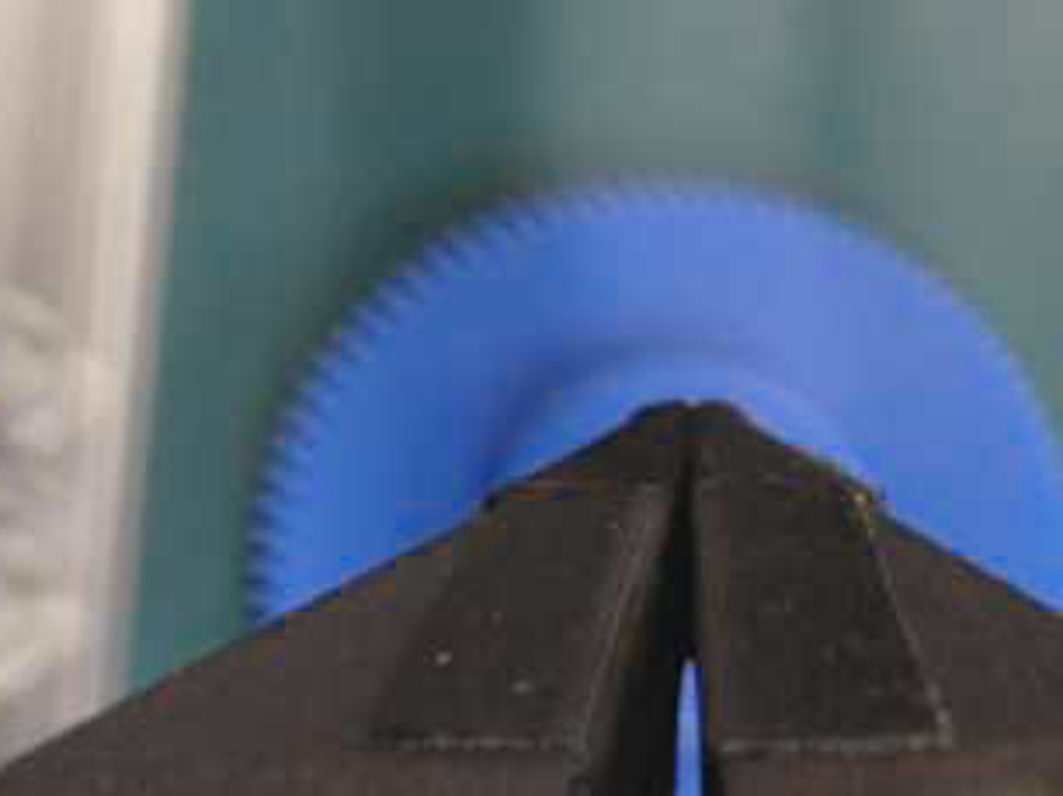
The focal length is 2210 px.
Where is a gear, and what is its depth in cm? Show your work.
Pixel: (442, 377)
Edge pixels: (292, 403), (1036, 400)
Span in pixels = √((1036 - 292)² + (403 - 400)²) = 744 px
Physical span ≈ 11.6 cm
Distance from the camera = focal length · physical span / span in pixels = 2210 · 11.6 / 744 = 34.5 cm
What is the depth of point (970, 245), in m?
0.370
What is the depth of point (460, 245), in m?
0.350
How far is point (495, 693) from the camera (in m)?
0.105
